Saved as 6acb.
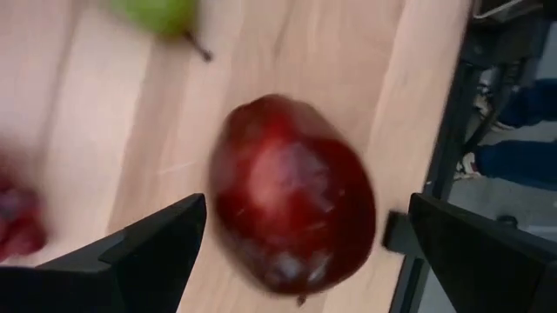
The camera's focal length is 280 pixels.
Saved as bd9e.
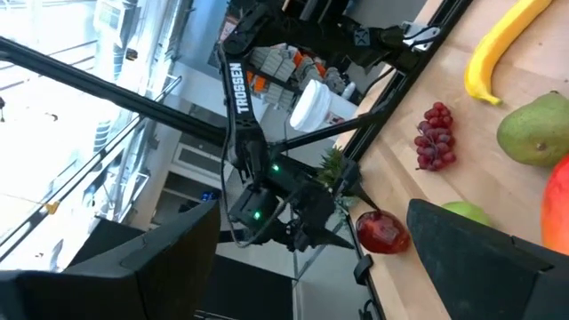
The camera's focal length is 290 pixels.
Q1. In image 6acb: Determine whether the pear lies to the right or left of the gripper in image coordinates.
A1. left

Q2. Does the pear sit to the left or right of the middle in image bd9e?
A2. right

